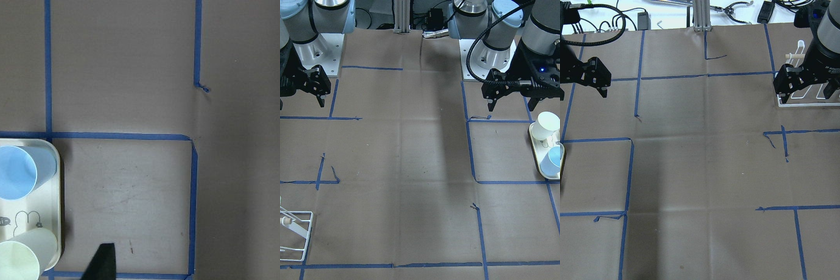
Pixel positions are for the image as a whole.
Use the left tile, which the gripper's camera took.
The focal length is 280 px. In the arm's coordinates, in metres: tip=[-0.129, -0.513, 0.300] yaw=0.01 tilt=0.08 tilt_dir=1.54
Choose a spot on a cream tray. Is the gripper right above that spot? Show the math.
Cream tray: pixel (54, 201)
Going straight down, the gripper lands at: (190, 175)
Gap right in the picture ≈ -0.227 m
Gap up in the picture ≈ -0.041 m
Picture right, in the arm's axes = (cos(yaw), sin(yaw)) = (cos(0.01), sin(0.01)) = (1.000, 0.010)
Picture up, in the arm's axes = (-sin(yaw), cos(yaw)) = (-0.010, 1.000)
Move = gap right * picture right + gap up * picture up = -0.227 * (1.000, 0.010) + (-0.041) * (-0.010, 1.000) = (-0.227, -0.043) m
Target = tip + move = (-0.129, -0.513) + (-0.227, -0.043) = (-0.356, -0.556) m
Length of the move = sqrt((-0.227)^2 + (-0.043)^2) = 0.231 m
Lined up (within 0.02 m)? 0.231 >= 0.02, so no
